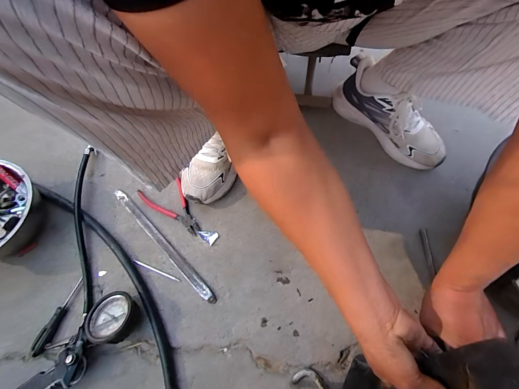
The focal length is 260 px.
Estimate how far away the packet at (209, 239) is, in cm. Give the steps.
Opposite edges: (198, 235), (218, 235)
True size across the line of sight ~ 3.9 cm
Apparent size = 218 - 198 = 20 px
Distance = focal length * true size / apparent size = 260 * 3.9 / 20 = 50.7 cm
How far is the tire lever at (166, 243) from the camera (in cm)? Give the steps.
Opposite edges: (116, 190), (215, 303)
True size across the line of sight ~ 28.0 cm
Apparent size = sqrt((215 - 116)**2 + (303 - 190)**2) = 150 px
Distance = focal length * true size / apparent size = 260 * 28.0 / 150 = 48.5 cm
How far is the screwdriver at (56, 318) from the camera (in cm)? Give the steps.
Opposite edges: (83, 280), (32, 357)
True size across the line of sight ~ 15.2 cm
Apparent size = sqrt((83 - 32)**2 + (357 - 280)**2) = 92 px
Distance = focal length * true size / apparent size = 260 * 15.2 / 92 = 43.0 cm
